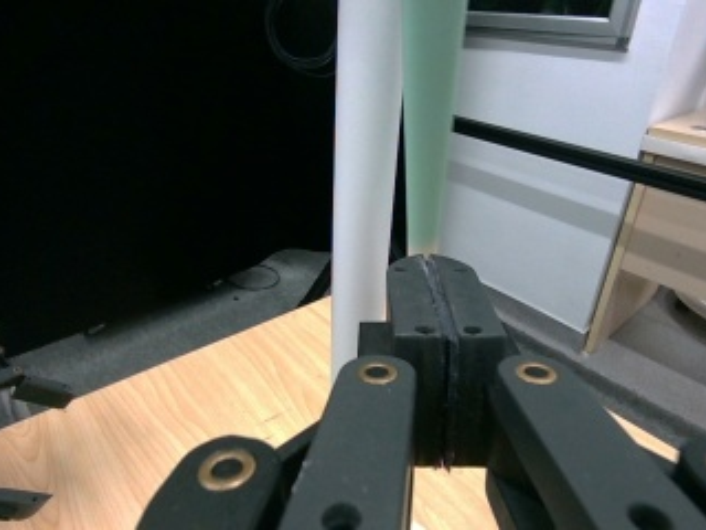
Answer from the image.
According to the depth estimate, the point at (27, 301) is 139 cm from the camera.
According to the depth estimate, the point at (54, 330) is 147 cm from the camera.
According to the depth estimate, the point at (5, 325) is 138 cm from the camera.
